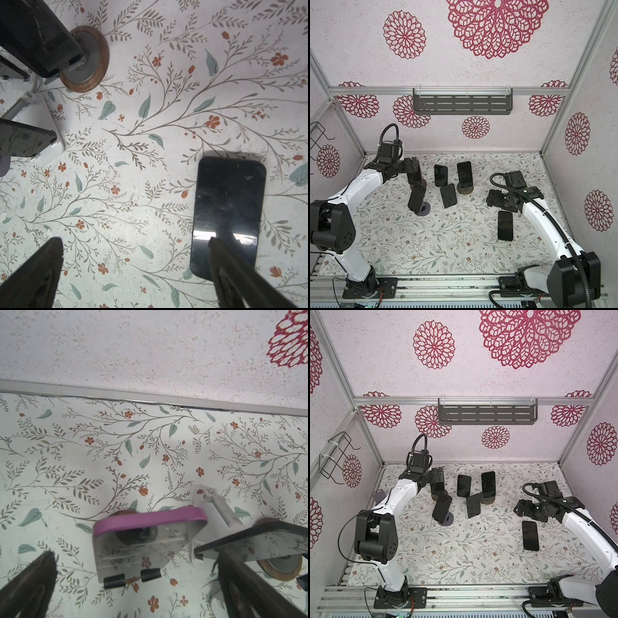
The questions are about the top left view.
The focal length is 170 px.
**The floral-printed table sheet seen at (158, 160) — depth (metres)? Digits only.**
0.24

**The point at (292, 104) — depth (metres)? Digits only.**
0.20

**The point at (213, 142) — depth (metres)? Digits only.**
0.22

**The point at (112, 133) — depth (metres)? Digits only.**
0.25

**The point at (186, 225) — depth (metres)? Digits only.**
0.24

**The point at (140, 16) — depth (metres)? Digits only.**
0.23

